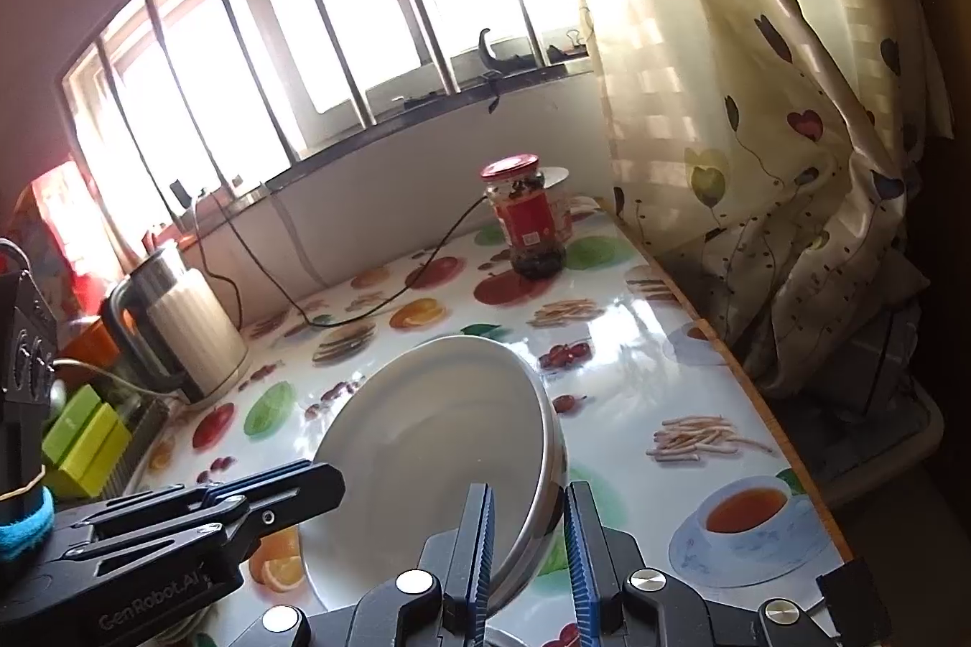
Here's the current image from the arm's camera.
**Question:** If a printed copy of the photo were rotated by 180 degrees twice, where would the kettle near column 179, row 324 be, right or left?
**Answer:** left

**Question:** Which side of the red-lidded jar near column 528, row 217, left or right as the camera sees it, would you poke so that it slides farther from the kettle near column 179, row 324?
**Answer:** left

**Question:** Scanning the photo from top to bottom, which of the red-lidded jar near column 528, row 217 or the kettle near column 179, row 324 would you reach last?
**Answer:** the kettle

